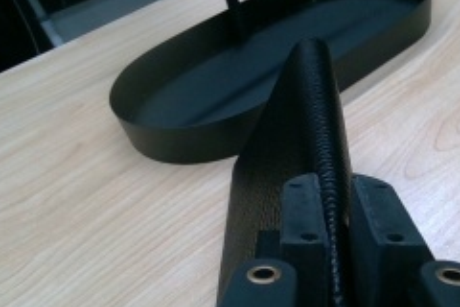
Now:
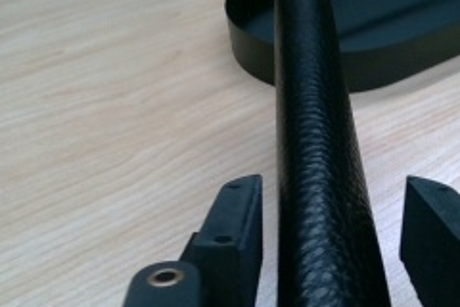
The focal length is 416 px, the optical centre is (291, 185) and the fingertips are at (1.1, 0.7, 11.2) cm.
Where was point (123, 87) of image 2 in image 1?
[26, 191]
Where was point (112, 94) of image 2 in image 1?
[14, 201]
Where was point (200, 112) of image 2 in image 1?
[95, 202]
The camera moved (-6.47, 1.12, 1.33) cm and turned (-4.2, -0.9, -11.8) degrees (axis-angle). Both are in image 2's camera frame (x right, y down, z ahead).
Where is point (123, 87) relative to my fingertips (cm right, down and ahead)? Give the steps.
Same point in image 1: (26, 191)
Lens distortion: small
With the camera's turn undone = (26, 191) rotated by (4.2, 0.9, 11.8) degrees = (41, 107)
Parallax in x = 41 - 123 = -82 px
Pixels from centre = 41 - 291 = -250 px
Depth = (focal length * move right - pixels from centre * move ahead) / parallax = (416 * (-6.47) - (-250) * 1.33) / (-82) = (-2691.52 - (-332.5)) / (-82) = -2359.02 / (-82) = 28.8 cm
Right of the camera = (x - centre x) * depth / focal length = (123 - 291) * 28.8 / 416 = -11.6 cm
Down from the camera = (y - centre y) * depth / focal length = (87 - 185) * 28.8 / 416 = -6.8 cm
From the fingertips = (right, down, depth) - fingertips = (-11.6, -6.8, 28.8) - (1.1, 0.7, 11.2) = (-12.7, -7.5, 17.6) cm
Between the fingers? no
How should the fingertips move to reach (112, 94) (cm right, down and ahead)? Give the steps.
Same point in image 1: (14, 201)
Lens distortion: small
With the camera's turn undone = (14, 201) rotated by (4.2, 0.9, 11.8) degrees = (28, 115)
Parallax in x = 28 - 112 = -84 px
Pixels from centre = 28 - 291 = -263 px
Depth = (focal length * move right - pixels from centre * move ahead) / parallax = (416 * (-6.47) - (-263) * 1.33) / (-84) = (-2691.52 - (-349.79)) / (-84) = -2341.73 / (-84) = 27.9 cm
Right of the camera = (x - centre x) * depth / focal length = (112 - 291) * 27.9 / 416 = -12.0 cm
Down from the camera = (y - centre y) * depth / focal length = (94 - 185) * 27.9 / 416 = -6.1 cm
From the fingertips = (right, down, depth) - fingertips = (-12.0, -6.1, 27.9) - (1.1, 0.7, 11.2) = (-13.1, -6.8, 16.7) cm
Between the fingers? no
